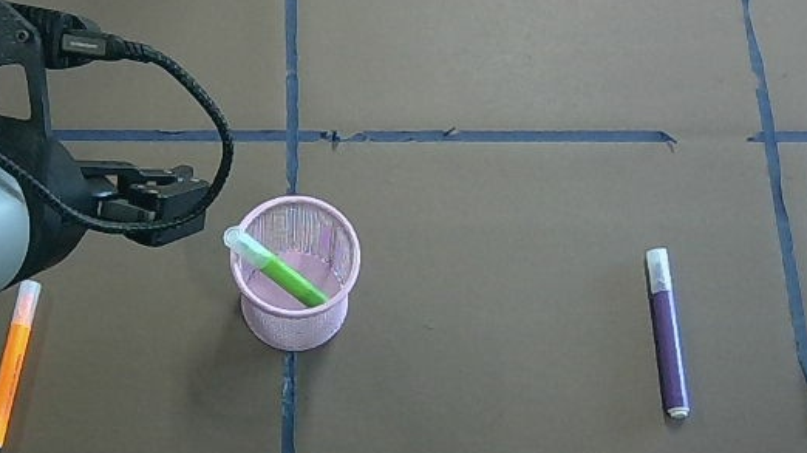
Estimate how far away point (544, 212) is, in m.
0.88
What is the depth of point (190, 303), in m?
0.85
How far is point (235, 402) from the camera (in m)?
0.82
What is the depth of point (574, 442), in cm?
81.2
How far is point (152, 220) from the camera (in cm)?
53.5
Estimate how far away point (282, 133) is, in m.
0.90
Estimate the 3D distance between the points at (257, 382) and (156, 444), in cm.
8.8
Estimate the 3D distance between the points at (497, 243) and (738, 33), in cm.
29.8
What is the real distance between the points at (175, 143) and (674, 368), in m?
0.43
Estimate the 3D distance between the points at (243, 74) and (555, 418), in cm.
38.3
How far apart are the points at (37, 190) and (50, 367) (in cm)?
38.3
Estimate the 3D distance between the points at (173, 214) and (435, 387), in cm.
33.2
